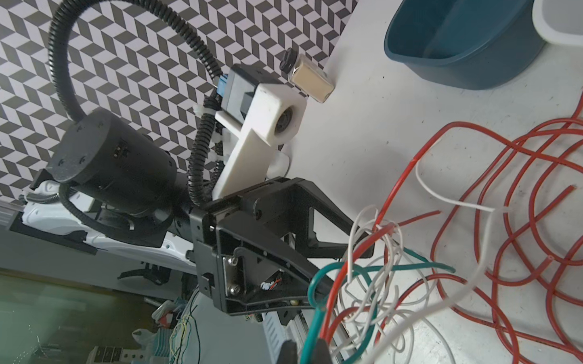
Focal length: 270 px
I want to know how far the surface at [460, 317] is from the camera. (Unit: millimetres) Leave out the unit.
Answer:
223
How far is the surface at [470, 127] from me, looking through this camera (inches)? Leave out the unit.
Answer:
11.1
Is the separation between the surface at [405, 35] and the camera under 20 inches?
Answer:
yes
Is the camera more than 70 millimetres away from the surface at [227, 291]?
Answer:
yes
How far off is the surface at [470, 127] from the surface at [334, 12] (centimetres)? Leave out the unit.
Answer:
50.6
